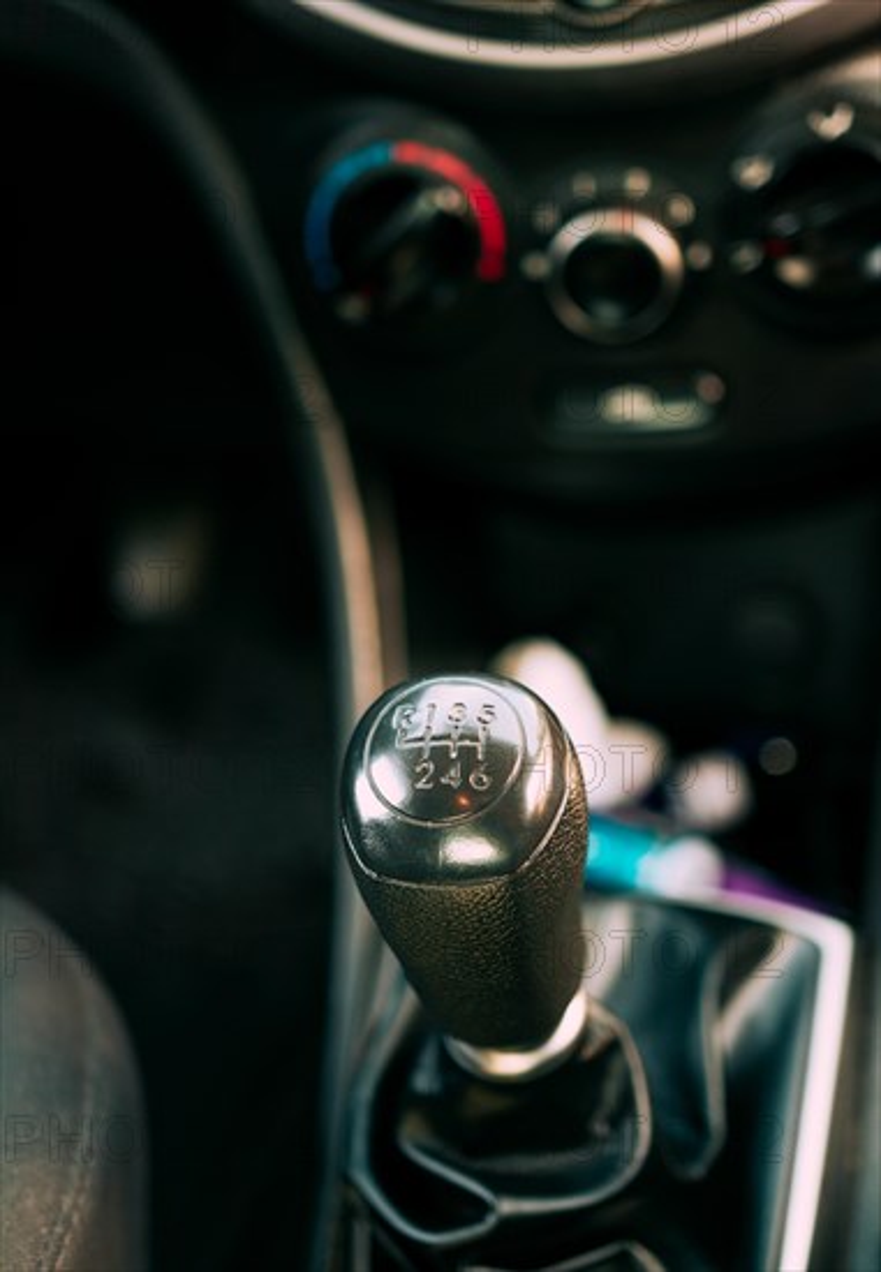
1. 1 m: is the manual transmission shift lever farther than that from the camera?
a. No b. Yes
a.
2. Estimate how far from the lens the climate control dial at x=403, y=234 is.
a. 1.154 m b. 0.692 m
b.
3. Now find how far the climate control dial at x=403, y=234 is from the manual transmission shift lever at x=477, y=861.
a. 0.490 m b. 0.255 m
b.
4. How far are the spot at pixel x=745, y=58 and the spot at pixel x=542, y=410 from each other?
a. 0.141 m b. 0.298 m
a.
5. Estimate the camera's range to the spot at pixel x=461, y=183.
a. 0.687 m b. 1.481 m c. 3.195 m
a.
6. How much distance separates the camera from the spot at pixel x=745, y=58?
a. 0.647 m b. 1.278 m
a.
